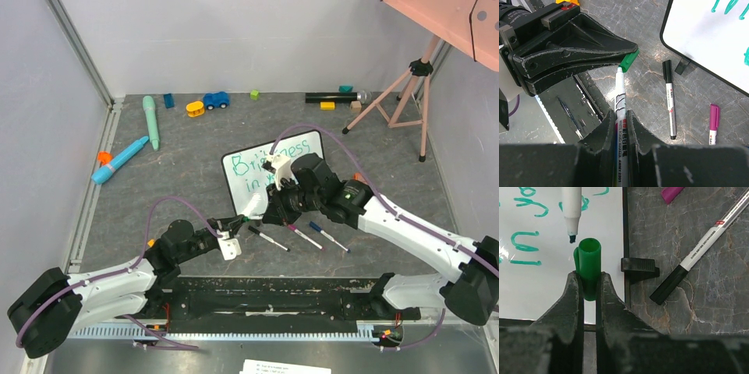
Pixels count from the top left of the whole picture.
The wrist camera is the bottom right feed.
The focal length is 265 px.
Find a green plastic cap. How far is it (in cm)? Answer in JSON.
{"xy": [588, 257], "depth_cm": 12.5}
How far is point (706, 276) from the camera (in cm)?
22.4
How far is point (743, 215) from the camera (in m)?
0.22
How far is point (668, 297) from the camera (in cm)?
23.9
